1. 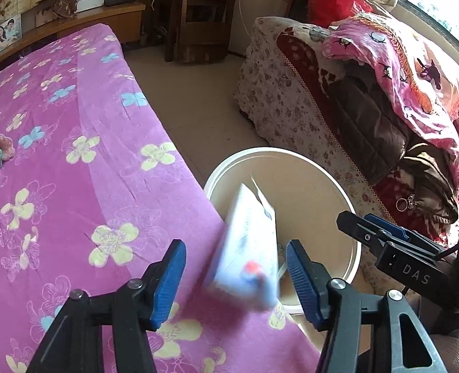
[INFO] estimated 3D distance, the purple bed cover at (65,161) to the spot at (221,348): 209 millimetres
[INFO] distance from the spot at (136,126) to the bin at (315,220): 351 millimetres
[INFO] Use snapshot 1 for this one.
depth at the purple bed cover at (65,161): 155 millimetres
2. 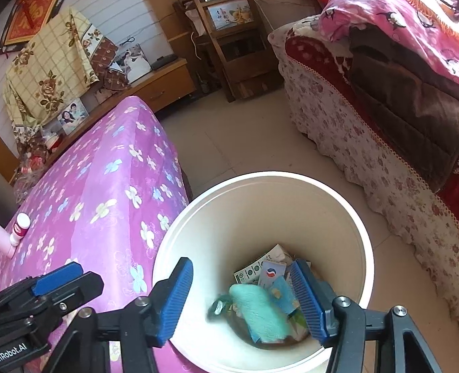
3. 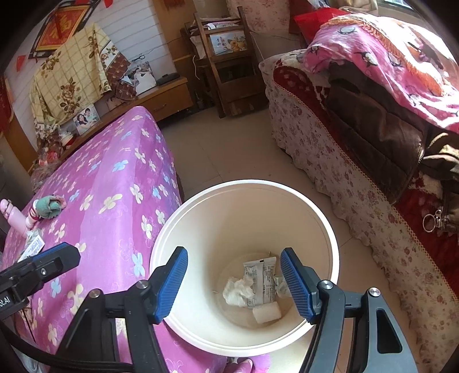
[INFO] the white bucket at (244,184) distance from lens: 289 millimetres
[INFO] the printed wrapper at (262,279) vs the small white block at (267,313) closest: the small white block
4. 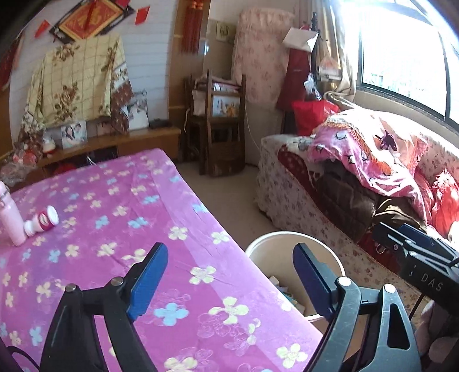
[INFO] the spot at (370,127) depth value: 666 millimetres
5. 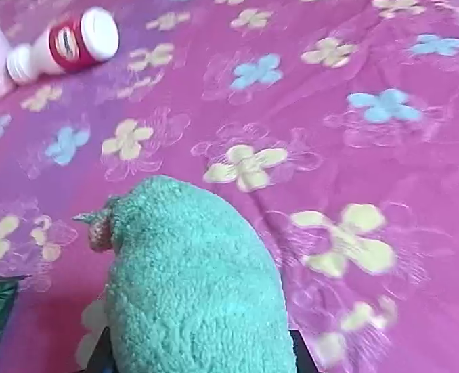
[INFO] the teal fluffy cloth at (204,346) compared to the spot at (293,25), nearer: the teal fluffy cloth at (204,346)
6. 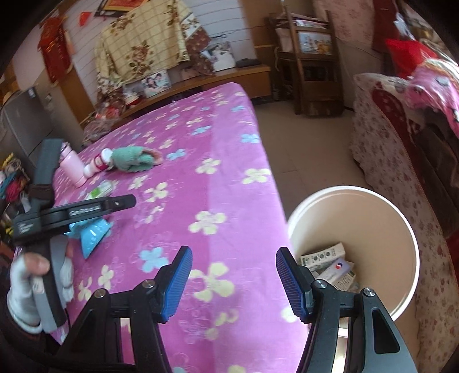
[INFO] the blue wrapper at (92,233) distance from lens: 213 millimetres
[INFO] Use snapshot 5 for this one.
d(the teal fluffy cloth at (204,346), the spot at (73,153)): 223 millimetres
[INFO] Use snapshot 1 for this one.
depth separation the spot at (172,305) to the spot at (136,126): 77 millimetres
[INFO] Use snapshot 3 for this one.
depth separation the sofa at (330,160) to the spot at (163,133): 890 millimetres
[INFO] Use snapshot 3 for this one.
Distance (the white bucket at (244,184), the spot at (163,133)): 1349 millimetres
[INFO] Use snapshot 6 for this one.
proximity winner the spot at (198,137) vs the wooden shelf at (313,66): the spot at (198,137)
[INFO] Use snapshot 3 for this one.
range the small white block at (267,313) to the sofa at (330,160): 452 millimetres
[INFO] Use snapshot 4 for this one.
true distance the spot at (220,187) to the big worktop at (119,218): 1077 millimetres
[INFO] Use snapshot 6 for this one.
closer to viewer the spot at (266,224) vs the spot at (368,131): the spot at (266,224)
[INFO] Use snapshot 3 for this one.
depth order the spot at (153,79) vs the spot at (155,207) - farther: the spot at (153,79)
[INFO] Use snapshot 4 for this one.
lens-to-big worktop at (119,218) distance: 335 millimetres
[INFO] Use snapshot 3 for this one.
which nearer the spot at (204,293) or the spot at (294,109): the spot at (204,293)
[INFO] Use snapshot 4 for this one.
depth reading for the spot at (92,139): 1161 millimetres
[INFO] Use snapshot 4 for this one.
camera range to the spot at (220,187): 1396 millimetres
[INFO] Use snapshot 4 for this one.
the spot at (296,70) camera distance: 1141 millimetres
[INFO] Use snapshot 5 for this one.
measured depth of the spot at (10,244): 231 millimetres
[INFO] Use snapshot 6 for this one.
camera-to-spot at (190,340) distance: 122 millimetres
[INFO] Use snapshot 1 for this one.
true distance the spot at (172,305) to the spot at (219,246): 54 millimetres
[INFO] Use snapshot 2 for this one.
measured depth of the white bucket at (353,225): 194 millimetres
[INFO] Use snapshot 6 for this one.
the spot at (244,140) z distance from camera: 298 millimetres
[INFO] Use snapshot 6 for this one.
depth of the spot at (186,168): 283 millimetres
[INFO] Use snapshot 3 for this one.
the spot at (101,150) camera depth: 381 millimetres
